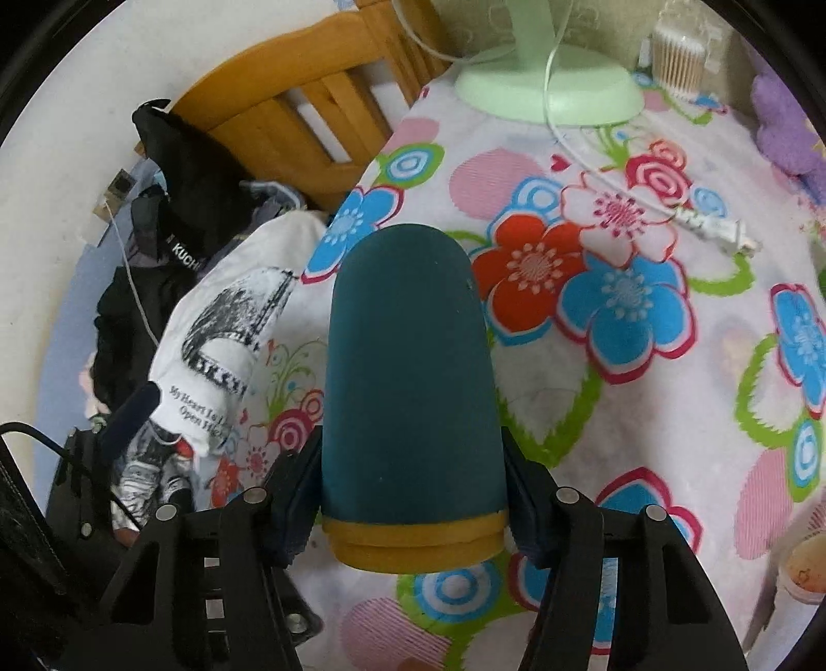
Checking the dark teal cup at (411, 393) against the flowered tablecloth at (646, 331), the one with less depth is the dark teal cup.
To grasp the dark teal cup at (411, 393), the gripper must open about 5.3cm.
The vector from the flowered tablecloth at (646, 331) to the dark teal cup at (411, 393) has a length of 11.2cm.
